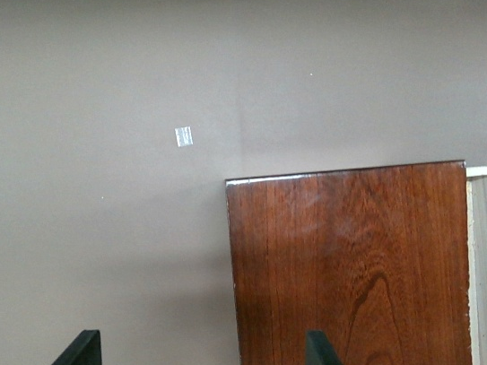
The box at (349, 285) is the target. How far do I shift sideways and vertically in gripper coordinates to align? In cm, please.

right by 14.3, then down by 3.9

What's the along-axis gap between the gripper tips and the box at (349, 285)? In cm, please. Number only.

20.4

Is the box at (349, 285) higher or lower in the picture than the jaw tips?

higher

